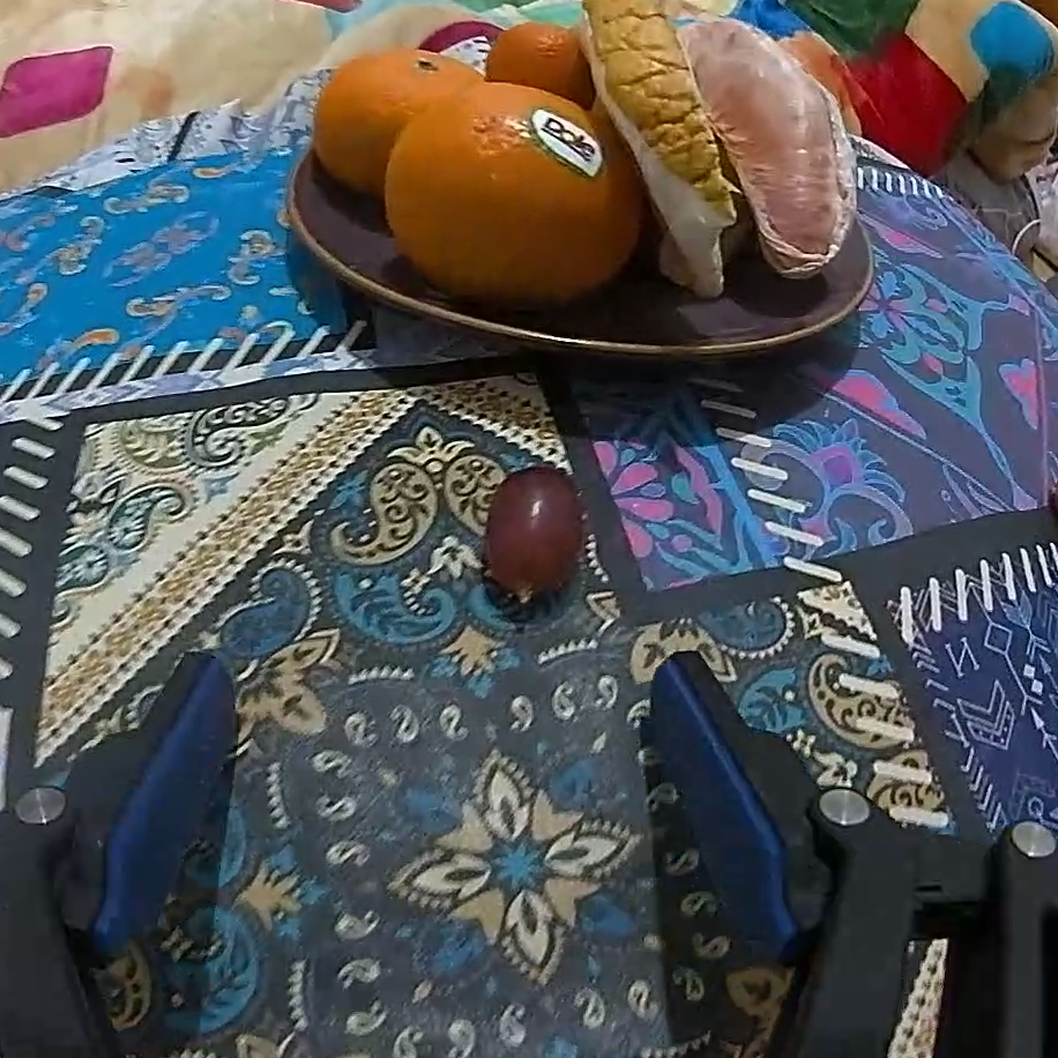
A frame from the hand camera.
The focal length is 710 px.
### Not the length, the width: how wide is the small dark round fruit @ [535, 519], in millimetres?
19 mm

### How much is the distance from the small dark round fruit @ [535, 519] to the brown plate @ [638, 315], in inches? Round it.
3 in

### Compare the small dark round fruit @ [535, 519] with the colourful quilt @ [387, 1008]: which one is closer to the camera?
the colourful quilt

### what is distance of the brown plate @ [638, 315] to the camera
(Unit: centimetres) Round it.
18 cm

